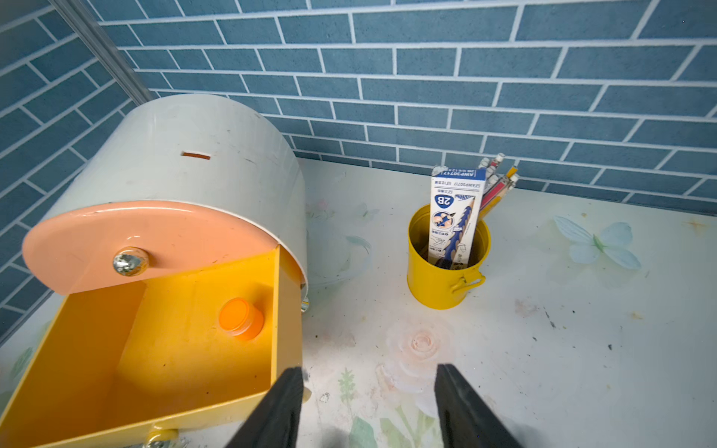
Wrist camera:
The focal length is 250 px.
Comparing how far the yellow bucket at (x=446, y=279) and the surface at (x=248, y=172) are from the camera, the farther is the yellow bucket at (x=446, y=279).
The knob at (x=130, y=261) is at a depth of 206mm.
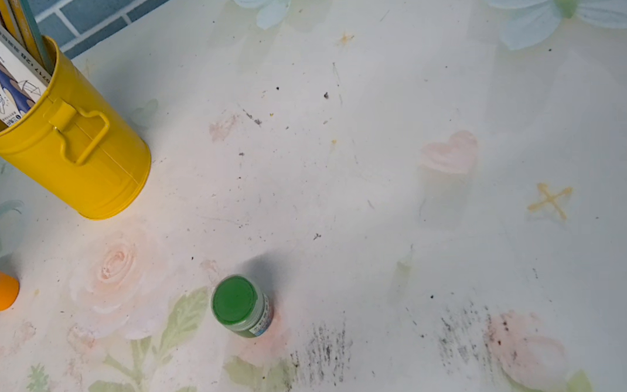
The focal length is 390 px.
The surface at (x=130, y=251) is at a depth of 333mm.
